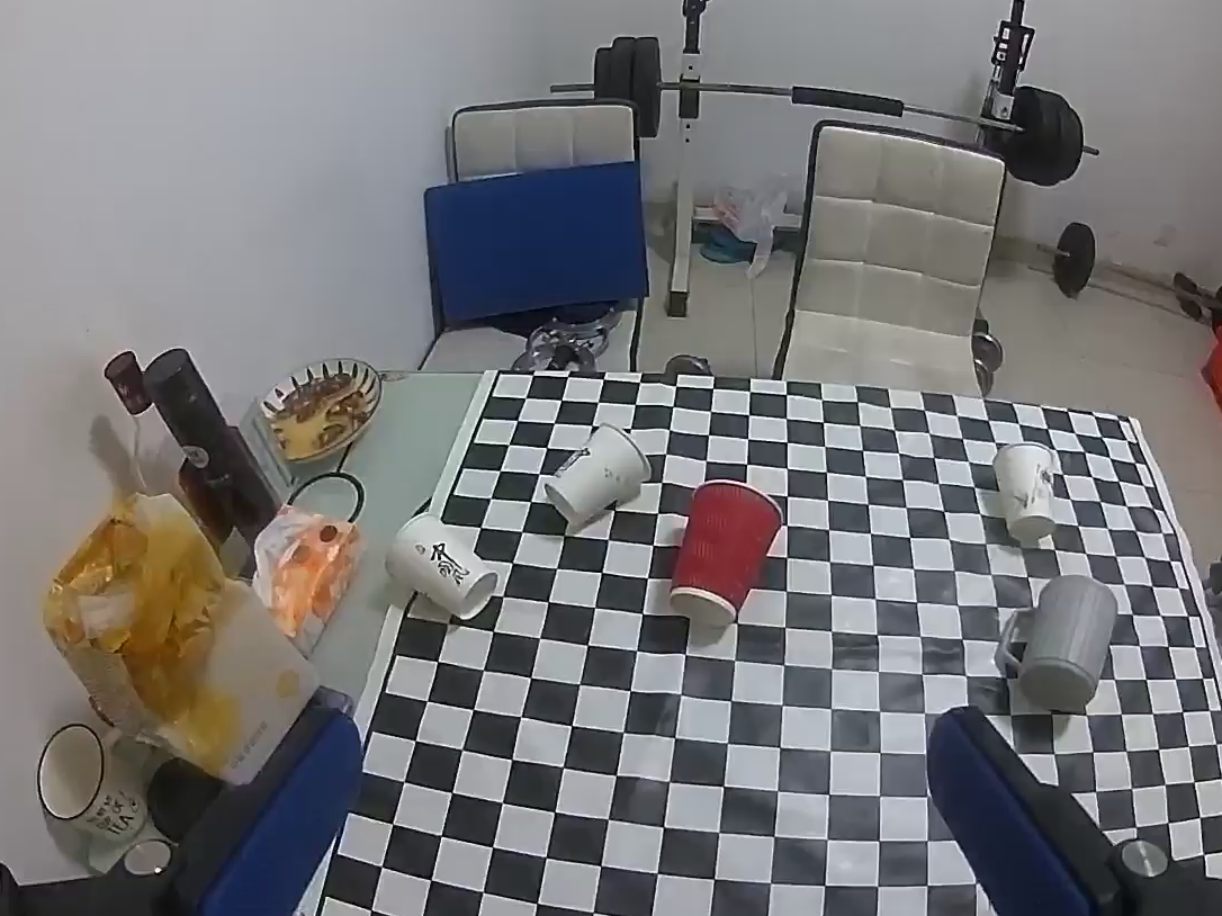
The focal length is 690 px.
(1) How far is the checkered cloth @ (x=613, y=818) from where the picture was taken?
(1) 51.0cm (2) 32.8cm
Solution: (1) 51.0cm
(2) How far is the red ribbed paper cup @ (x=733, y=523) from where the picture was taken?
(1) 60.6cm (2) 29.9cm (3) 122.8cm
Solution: (1) 60.6cm
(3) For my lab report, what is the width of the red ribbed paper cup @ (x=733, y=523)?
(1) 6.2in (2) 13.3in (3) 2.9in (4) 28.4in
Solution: (3) 2.9in
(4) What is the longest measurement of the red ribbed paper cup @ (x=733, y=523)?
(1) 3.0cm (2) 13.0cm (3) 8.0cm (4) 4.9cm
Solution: (2) 13.0cm
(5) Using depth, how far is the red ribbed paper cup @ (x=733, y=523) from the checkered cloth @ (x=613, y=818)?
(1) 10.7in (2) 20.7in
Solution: (1) 10.7in
